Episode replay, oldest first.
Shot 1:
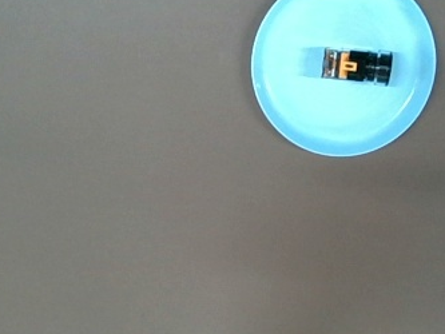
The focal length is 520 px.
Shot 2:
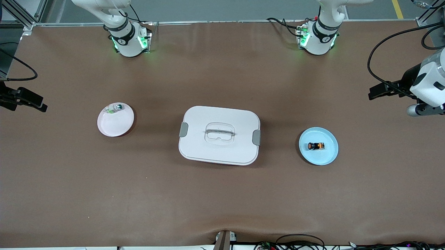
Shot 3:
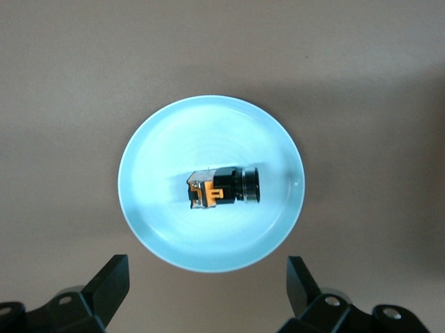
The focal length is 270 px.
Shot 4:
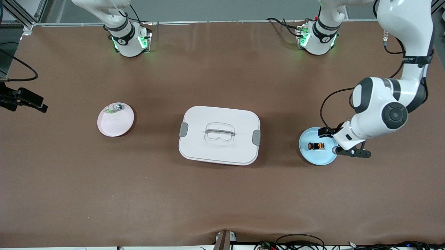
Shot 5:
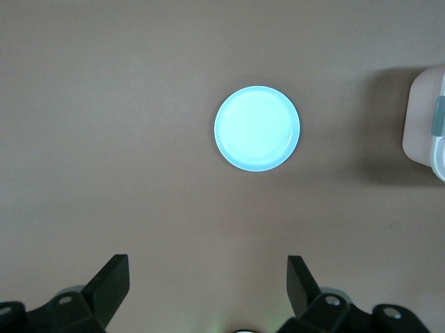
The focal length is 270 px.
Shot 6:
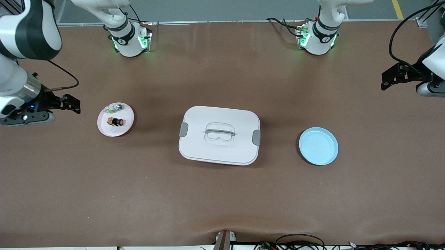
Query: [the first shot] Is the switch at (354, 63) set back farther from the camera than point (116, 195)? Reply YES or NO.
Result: NO
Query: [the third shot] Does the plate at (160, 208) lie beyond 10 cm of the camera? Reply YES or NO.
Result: YES
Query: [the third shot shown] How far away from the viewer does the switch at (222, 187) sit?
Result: 25 cm
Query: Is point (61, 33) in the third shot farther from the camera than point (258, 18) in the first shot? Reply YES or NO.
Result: NO
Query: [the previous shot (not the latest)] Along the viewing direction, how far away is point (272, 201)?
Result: 64 cm
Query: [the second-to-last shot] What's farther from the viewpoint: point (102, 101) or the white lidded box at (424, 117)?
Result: Point (102, 101)
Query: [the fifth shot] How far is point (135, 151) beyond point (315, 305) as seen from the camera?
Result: 53 cm
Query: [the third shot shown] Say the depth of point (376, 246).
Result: 31 cm
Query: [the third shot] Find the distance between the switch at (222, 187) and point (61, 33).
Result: 21 cm
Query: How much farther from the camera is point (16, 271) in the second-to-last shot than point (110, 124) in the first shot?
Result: 13 cm
